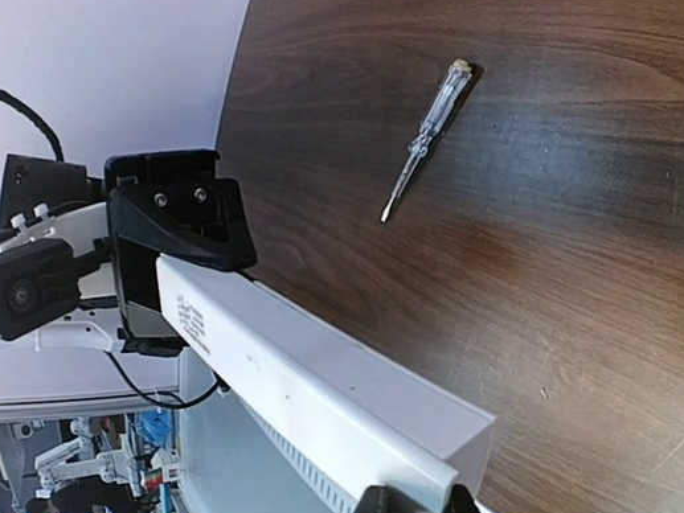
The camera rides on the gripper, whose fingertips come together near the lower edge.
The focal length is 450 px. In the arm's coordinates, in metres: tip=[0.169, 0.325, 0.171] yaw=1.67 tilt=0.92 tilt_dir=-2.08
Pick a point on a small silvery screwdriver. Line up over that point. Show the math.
Small silvery screwdriver: at (459, 73)
Spot straight below the gripper: (415, 506)
Error right in the image: about -0.104 m, ignoring height (the point only appears right of the landing spot because of the viewpoint)
Error up in the image: about 0.189 m
Image right, in the arm's axes = (cos(yaw), sin(yaw)) = (cos(1.67), sin(1.67)) = (-0.099, 0.995)
Image up, in the arm's axes = (-sin(yaw), cos(yaw)) = (-0.995, -0.099)
Move = error right * image right + error up * image up = -0.104 * (-0.099, 0.995) + 0.189 * (-0.995, -0.099) = (-0.178, -0.122) m
Goal = tip + move = (0.169, 0.325) + (-0.178, -0.122) = (-0.009, 0.203) m
Distance to move = sqrt((-0.178)^2 + (-0.122)^2) = 0.216 m
Lined up already (within 0.02 m)? 0.216 >= 0.02, so no
